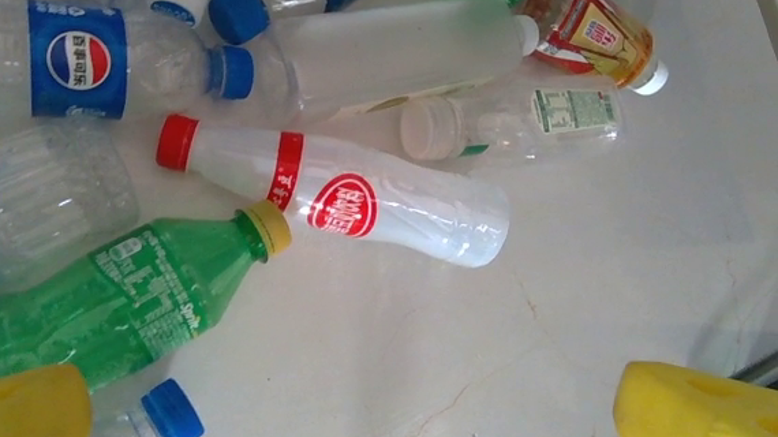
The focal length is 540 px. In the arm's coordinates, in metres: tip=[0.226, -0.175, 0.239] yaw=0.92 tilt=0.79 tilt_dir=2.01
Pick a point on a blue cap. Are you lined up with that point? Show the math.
Blue cap: at (169, 410)
Spot straight below the gripper: (191, 346)
Gap right in the picture ≈ -0.009 m
Gap up in the picture ≈ -0.028 m
Picture right, in the arm's axes = (cos(yaw), sin(yaw)) = (cos(0.92), sin(0.92)) = (0.606, 0.796)
Picture up, in the arm's axes = (-sin(yaw), cos(yaw)) = (-0.796, 0.606)
Move = gap right × picture right + gap up × picture up = -0.009 × (0.606, 0.796) + (-0.028) × (-0.796, 0.606) = (0.017, -0.024) m
New position = tip + move = (0.226, -0.175) + (0.017, -0.024) = (0.243, -0.199) m
Distance to move = √(0.017² + (-0.024)²) = 0.029 m
Lined up (within 0.02 m)? 0.029 ≥ 0.02, so no
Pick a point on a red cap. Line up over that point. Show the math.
Red cap: at (179, 130)
Spot straight below the gripper: (191, 346)
Gap right in the picture ≈ -0.010 m
Gap up in the picture ≈ 0.111 m
Picture right, in the arm's axes = (cos(yaw), sin(yaw)) = (cos(0.92), sin(0.92)) = (0.606, 0.796)
Picture up, in the arm's axes = (-sin(yaw), cos(yaw)) = (-0.796, 0.606)
Move = gap right × picture right + gap up × picture up = -0.010 × (0.606, 0.796) + 0.111 × (-0.796, 0.606) = (-0.094, 0.059) m
New position = tip + move = (0.226, -0.175) + (-0.094, 0.059) = (0.132, -0.116) m
Distance to move = √((-0.094)² + 0.059²) = 0.111 m
Lined up already (within 0.02 m)? 0.111 ≥ 0.02, so no
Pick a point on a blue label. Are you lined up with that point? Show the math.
Blue label: at (78, 49)
Spot straight below the gripper: (191, 346)
Gap right in the picture ≈ -0.060 m
Gap up in the picture ≈ 0.133 m
Picture right, in the arm's axes = (cos(yaw), sin(yaw)) = (cos(0.92), sin(0.92)) = (0.606, 0.796)
Picture up, in the arm's axes = (-sin(yaw), cos(yaw)) = (-0.796, 0.606)
Move = gap right × picture right + gap up × picture up = -0.060 × (0.606, 0.796) + 0.133 × (-0.796, 0.606) = (-0.142, 0.033) m
New position = tip + move = (0.226, -0.175) + (-0.142, 0.033) = (0.084, -0.142) m
Distance to move = √((-0.142)² + 0.033²) = 0.146 m
Lined up (within 0.02 m)? 0.146 ≥ 0.02, so no
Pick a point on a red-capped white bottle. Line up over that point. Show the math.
Red-capped white bottle: at (346, 189)
Spot straight below the gripper: (191, 346)
Gap right in the picture ≈ 0.076 m
Gap up in the picture ≈ 0.080 m
Picture right, in the arm's axes = (cos(yaw), sin(yaw)) = (cos(0.92), sin(0.92)) = (0.606, 0.796)
Picture up, in the arm's axes = (-sin(yaw), cos(yaw)) = (-0.796, 0.606)
Move = gap right × picture right + gap up × picture up = 0.076 × (0.606, 0.796) + 0.080 × (-0.796, 0.606) = (-0.018, 0.109) m
New position = tip + move = (0.226, -0.175) + (-0.018, 0.109) = (0.208, -0.066) m
Distance to move = √((-0.018)² + 0.109²) = 0.110 m
Lined up already (within 0.02 m)? 0.110 ≥ 0.02, so no
